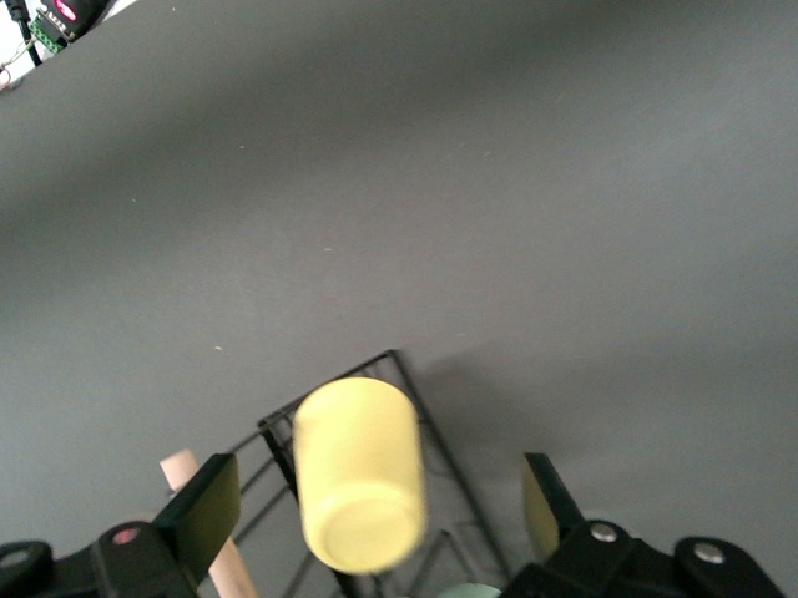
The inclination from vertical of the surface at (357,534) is 68°.
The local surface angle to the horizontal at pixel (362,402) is 63°.
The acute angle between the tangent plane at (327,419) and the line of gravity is 39°.
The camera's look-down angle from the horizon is 77°.
